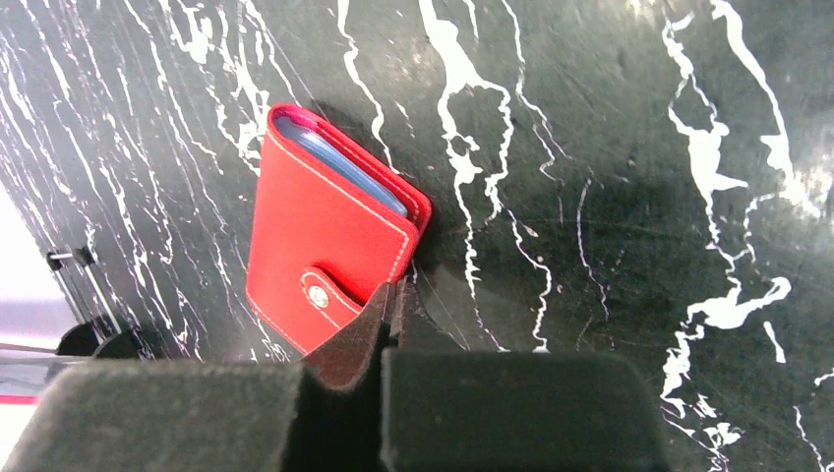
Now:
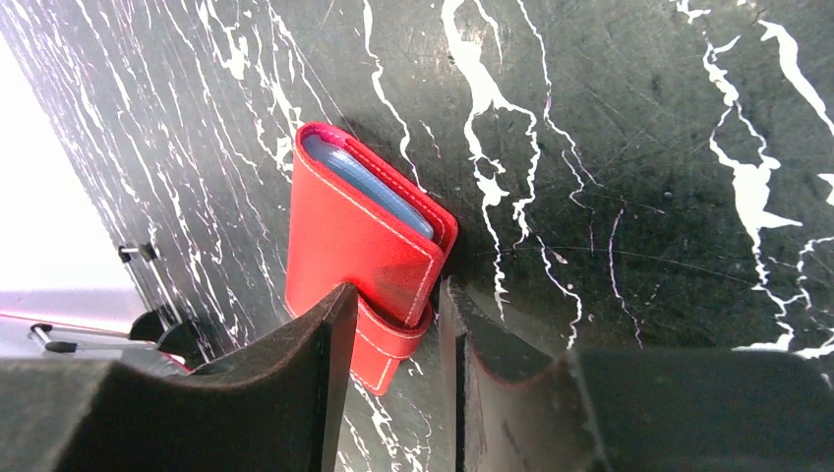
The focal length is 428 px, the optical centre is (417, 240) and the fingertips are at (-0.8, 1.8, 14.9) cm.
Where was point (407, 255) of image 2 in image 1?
[382, 233]
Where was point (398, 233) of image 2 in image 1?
[373, 211]
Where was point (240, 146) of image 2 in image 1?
[198, 134]
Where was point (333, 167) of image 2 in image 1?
[306, 148]
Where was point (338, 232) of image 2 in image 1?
[309, 214]
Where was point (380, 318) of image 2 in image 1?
[351, 301]
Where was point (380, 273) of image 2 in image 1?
[353, 254]
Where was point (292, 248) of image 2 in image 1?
[257, 235]
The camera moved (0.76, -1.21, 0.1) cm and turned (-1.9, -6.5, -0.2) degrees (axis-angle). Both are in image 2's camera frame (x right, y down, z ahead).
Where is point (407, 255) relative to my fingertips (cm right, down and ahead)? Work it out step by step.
Same point in image 1: (382, 233)
Lens distortion: small
With the camera's turn undone = (382, 233) rotated by (1.9, 6.5, 0.2) degrees = (431, 219)
Disparity in y = 219 - 255 = -36 px
Pixels from centre = 219 - 240 = -21 px
Depth = (focal length * move down - pixels from centre * move ahead) / disparity = (428 * (-1.21) - (-21) * 0.1) / (-36) = (-517.88 - (-2.1)) / (-36) = -515.78 / (-36) = 14.3 cm
Right of the camera = (x - centre x) * depth / focal length = (407 - 417) * 14.3 / 428 = -0.3 cm
Down from the camera = (y - centre y) * depth / focal length = (255 - 240) * 14.3 / 428 = 0.5 cm
Offset = (right, down, depth) - fingertips = (-0.3, 0.5, 14.3) - (-0.8, 1.8, 14.9) = (0.5, -1.3, -0.6) cm
Would the fingertips close on that exact spot? maybe
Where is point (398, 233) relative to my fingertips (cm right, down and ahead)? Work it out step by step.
Same point in image 1: (373, 211)
Lens distortion: small
With the camera's turn undone = (373, 211) rotated by (1.9, 6.5, 0.2) degrees = (422, 197)
Disparity in y = 197 - 233 = -36 px
Pixels from centre = 197 - 240 = -43 px
Depth = (focal length * move down - pixels from centre * move ahead) / disparity = (428 * (-1.21) - (-43) * 0.1) / (-36) = (-517.88 - (-4.3)) / (-36) = -513.58 / (-36) = 14.3 cm
Right of the camera = (x - centre x) * depth / focal length = (398 - 417) * 14.3 / 428 = -0.6 cm
Down from the camera = (y - centre y) * depth / focal length = (233 - 240) * 14.3 / 428 = -0.2 cm
Offset = (right, down, depth) - fingertips = (-0.6, -0.2, 14.3) - (-0.8, 1.8, 14.9) = (0.2, -2.0, -0.6) cm
Would the fingertips close on that exact spot? maybe
